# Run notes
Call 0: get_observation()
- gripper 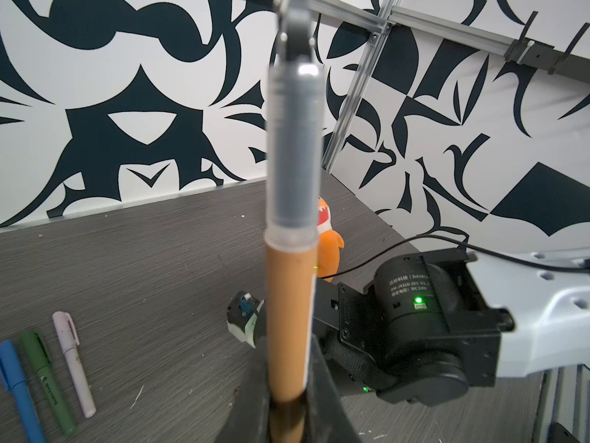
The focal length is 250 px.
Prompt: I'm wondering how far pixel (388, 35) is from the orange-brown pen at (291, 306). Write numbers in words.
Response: eighty-five centimetres

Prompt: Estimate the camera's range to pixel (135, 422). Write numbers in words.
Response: twenty-nine centimetres

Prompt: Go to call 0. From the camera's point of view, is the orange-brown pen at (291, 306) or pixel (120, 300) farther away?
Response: pixel (120, 300)

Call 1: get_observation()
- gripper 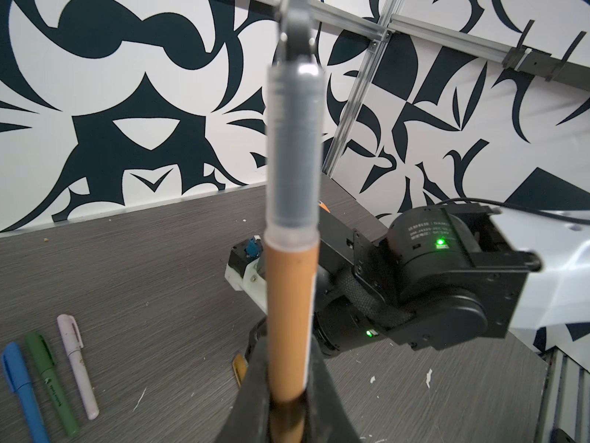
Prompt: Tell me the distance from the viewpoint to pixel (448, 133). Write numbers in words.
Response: sixty-four centimetres

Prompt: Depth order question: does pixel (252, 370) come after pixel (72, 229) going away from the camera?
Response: nope

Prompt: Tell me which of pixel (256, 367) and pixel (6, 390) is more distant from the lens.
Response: pixel (6, 390)

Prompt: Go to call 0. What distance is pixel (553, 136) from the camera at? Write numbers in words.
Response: fifty-one centimetres

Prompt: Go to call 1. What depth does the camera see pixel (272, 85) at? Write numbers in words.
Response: four centimetres

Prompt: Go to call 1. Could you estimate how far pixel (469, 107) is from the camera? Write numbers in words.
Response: sixty centimetres

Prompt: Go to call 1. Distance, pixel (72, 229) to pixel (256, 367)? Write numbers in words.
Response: fifty-three centimetres

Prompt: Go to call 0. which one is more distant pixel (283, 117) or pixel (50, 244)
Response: pixel (50, 244)

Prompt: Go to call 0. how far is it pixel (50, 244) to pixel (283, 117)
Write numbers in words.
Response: fifty-four centimetres

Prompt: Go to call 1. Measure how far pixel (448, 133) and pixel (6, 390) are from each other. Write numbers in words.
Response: ninety centimetres

